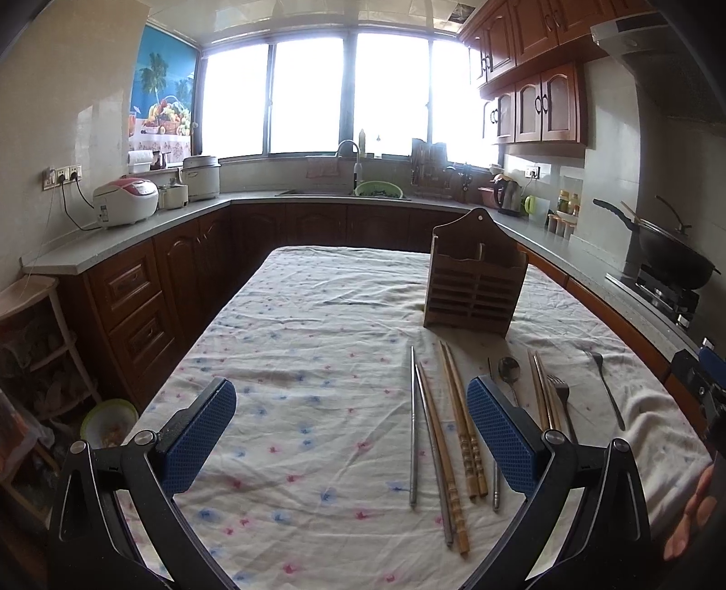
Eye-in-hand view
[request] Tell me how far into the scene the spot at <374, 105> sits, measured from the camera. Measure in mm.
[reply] Roughly 1860 mm.
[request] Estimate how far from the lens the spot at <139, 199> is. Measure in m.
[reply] About 0.90 m from the camera.
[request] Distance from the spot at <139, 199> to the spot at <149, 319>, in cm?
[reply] That's roughly 52 cm.
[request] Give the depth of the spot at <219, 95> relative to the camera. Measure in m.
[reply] The depth is 1.80 m.
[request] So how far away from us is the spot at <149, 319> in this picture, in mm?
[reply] Depth: 906 mm.
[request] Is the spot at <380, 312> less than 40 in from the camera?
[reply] Yes.
